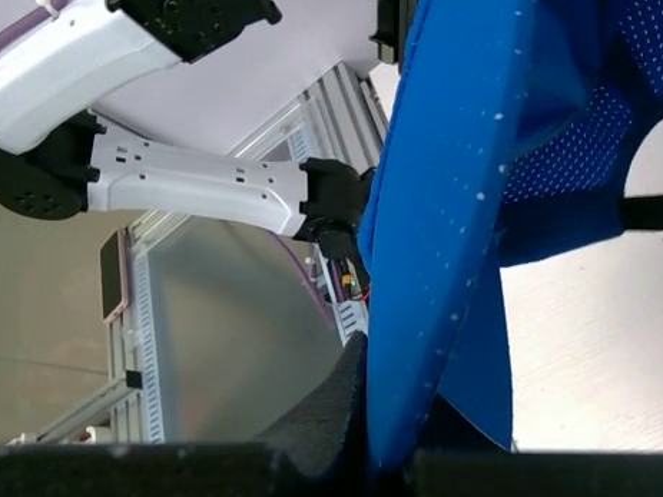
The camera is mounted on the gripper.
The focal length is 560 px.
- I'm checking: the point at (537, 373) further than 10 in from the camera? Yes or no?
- yes
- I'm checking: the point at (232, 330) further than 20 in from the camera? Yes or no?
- yes
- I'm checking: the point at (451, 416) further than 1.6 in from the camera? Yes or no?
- yes
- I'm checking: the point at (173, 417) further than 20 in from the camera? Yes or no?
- yes
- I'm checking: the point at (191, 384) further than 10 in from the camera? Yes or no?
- yes
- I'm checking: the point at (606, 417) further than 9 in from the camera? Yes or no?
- yes
